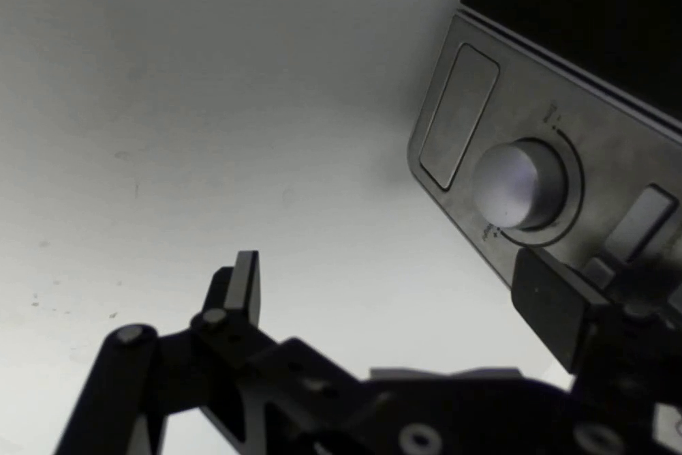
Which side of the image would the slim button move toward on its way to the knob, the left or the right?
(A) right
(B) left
(B) left
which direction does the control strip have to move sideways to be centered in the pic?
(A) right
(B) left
(B) left
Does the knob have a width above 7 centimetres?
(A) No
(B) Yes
(A) No
